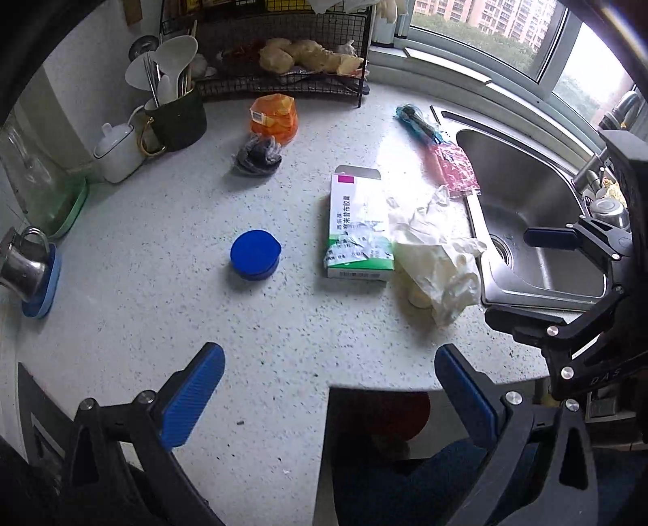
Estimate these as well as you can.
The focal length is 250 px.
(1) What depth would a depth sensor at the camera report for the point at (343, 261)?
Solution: Roughly 8.8 inches.
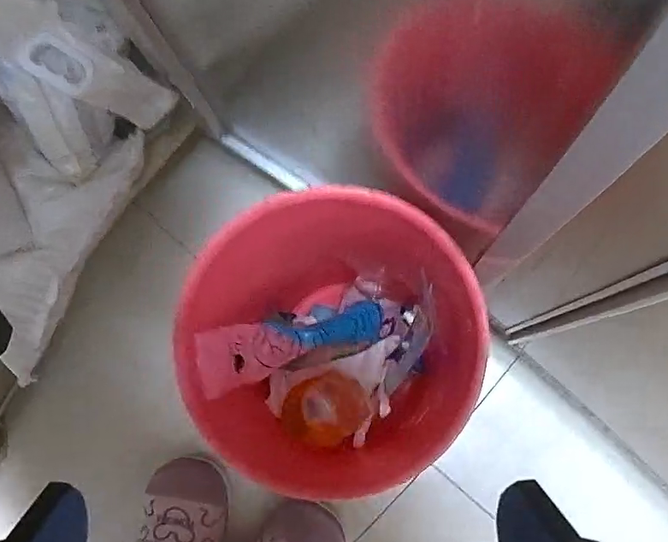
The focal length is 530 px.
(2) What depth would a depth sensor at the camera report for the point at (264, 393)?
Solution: Roughly 17.1 inches.
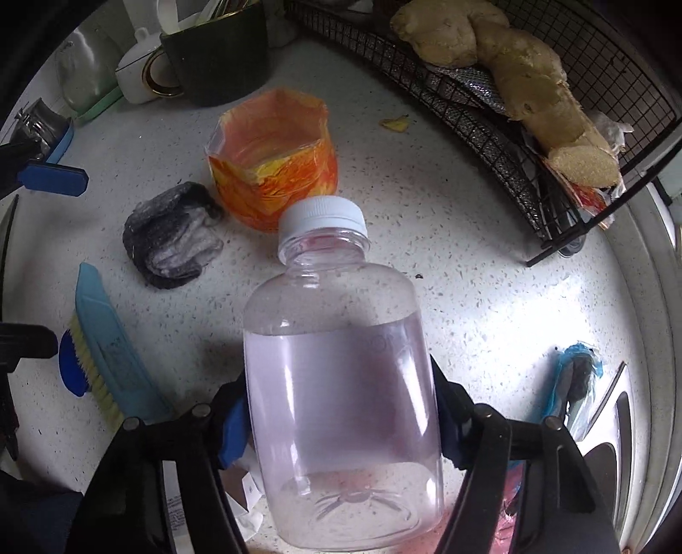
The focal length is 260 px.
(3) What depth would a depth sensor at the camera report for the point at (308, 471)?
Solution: Roughly 2.6 inches.
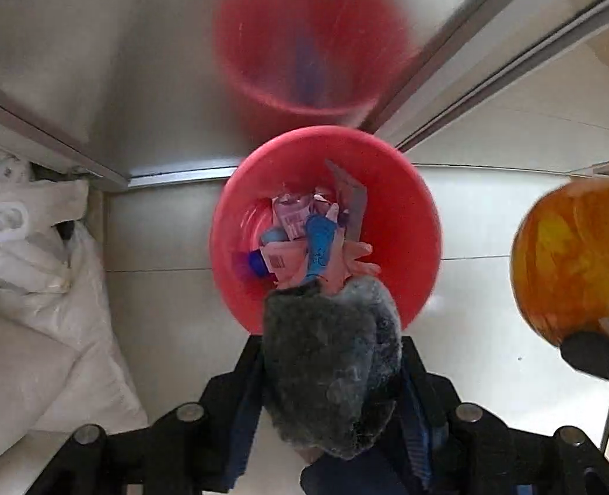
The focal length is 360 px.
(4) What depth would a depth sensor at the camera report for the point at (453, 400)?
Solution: Roughly 3.1 inches.
